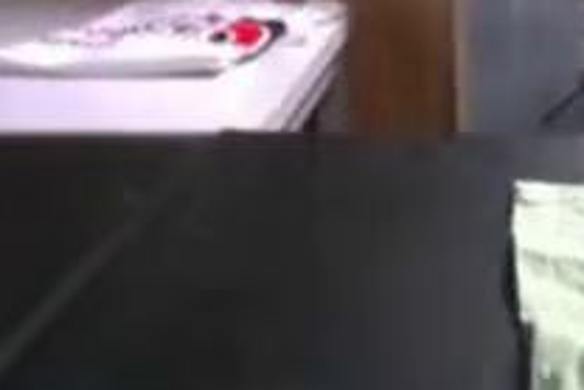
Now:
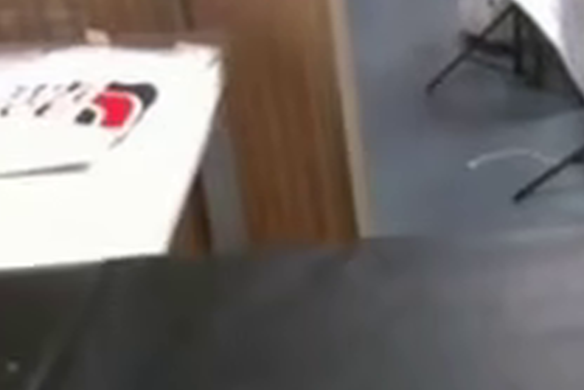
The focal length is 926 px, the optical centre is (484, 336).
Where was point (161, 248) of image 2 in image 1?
[273, 128]
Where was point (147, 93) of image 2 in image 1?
[276, 27]
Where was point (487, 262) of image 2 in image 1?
[576, 154]
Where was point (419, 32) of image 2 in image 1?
[541, 71]
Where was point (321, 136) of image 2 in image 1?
[434, 99]
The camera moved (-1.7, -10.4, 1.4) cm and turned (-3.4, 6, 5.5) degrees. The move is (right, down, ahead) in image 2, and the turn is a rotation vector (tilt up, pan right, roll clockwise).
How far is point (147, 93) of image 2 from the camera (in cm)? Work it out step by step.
Match in image 1: (276, 27)
Lens distortion: small
Without the rotation = (276, 27) rotated by (3.4, -6, -5.5) degrees = (132, -19)
Shift in y = -19 - 93 = -112 px
Pixels from centre = -19 - 336 = -355 px
Depth = (focal length * move down - pixels from centre * move ahead) / shift = (926 * (-10.4) - (-355) * 1.4) / (-112) = (-9630.4 - (-497)) / (-112) = -9133.4 / (-112) = 81.5 cm
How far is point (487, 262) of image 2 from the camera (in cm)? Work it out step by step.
Match in image 1: (576, 154)
Lens distortion: small
Without the rotation = (576, 154) rotated by (3.4, -6, -5.5) degrees = (459, 94)
Shift in y = 94 - 262 = -168 px
Pixels from centre = 94 - 336 = -242 px
Depth = (focal length * move down - pixels from centre * move ahead) / shift = (926 * (-10.4) - (-242) * 1.4) / (-168) = (-9630.4 - (-338.8)) / (-168) = -9291.6 / (-168) = 55.3 cm
